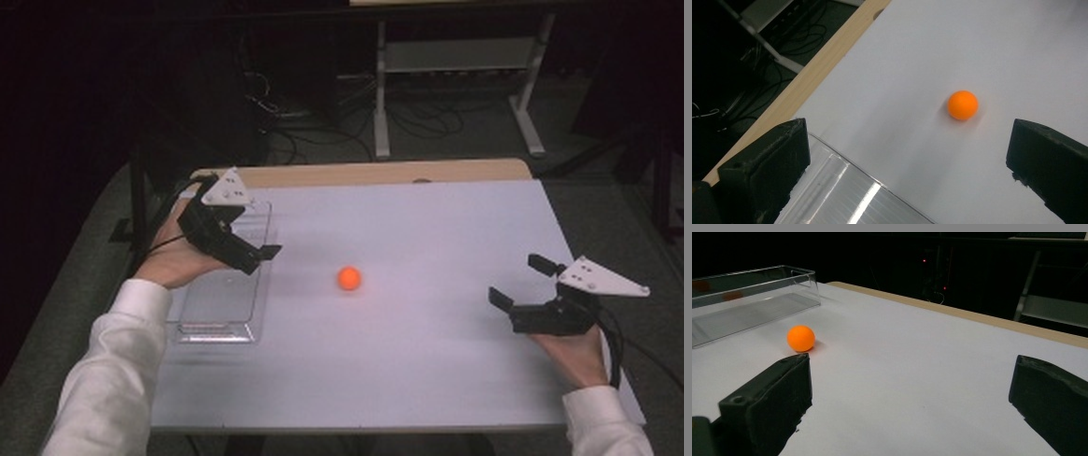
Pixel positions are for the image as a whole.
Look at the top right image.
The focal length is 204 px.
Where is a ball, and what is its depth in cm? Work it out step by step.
Location: (964, 105)
Endpoints: (947, 105), (978, 105)
Apparent span = 978 − 947 = 31 px
Real span ≈ 4.0 cm
Depth = focal length × real span / apparent span = 204 × 4.0 / 31 = 26.3 cm
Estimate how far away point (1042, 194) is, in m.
0.072
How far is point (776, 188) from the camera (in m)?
0.064
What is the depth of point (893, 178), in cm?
28.1
